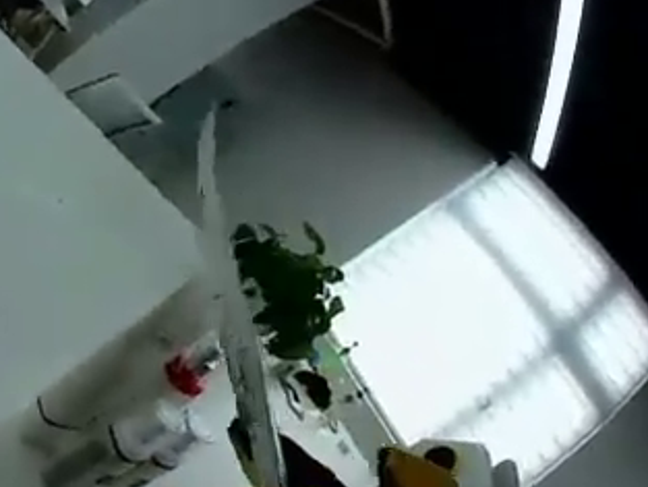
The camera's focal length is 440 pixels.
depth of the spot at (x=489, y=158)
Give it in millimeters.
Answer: 2973 millimeters.
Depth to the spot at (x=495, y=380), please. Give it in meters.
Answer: 2.363 meters.
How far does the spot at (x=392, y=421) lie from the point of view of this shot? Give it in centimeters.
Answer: 238.1 centimeters.
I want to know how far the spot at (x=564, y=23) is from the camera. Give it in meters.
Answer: 1.575 meters.
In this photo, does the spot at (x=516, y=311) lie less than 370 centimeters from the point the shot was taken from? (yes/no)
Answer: Yes.
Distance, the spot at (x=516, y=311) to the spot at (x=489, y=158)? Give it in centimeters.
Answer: 112.3 centimeters.
